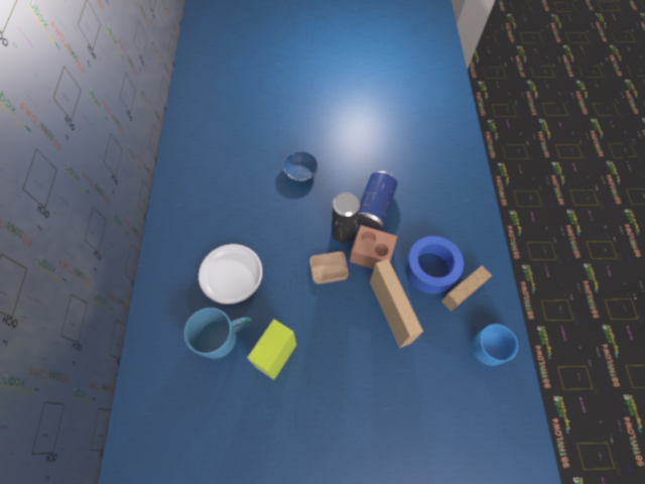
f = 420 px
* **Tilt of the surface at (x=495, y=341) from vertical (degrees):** 89
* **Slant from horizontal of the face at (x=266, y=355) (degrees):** 0
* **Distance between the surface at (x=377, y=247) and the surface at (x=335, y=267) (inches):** 4
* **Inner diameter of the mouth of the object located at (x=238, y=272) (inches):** 5
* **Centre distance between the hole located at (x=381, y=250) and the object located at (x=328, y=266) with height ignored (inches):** 4
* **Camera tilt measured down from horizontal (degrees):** 65
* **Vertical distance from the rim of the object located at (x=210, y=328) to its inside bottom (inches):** 3
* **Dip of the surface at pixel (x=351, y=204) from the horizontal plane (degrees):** 1
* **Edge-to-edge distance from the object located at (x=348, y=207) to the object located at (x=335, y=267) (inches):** 1
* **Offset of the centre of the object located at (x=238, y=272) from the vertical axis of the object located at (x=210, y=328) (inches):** 5
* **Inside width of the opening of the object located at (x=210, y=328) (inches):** 3
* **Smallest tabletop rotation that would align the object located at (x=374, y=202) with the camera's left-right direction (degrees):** 70
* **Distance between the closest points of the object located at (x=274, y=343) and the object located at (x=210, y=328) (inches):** 2
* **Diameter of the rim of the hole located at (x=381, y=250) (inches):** 1
